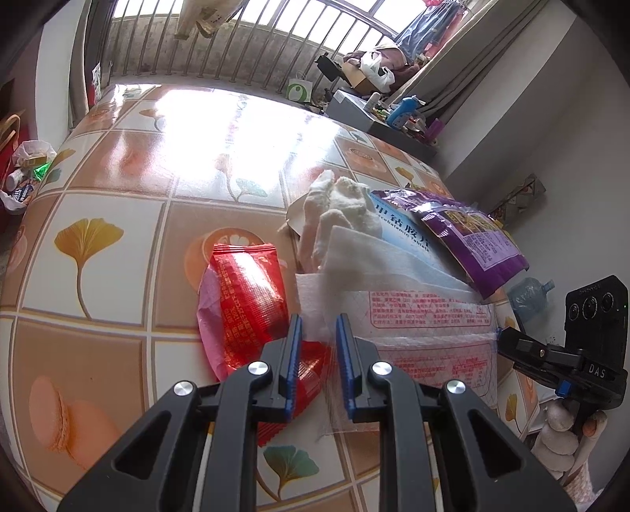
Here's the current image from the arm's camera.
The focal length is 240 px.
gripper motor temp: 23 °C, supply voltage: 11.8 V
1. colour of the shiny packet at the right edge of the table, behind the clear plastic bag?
purple
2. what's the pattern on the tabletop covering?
tile-like squares with leaf prints
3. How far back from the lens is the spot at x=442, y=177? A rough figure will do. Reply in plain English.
The z-distance from the camera to the spot at x=442, y=177 is 1.17 m.
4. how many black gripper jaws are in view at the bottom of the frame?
There are two black gripper jaws.
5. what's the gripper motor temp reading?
23 °C
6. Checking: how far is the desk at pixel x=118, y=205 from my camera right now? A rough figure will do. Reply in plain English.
The camera depth at the desk at pixel x=118, y=205 is 0.12 m.
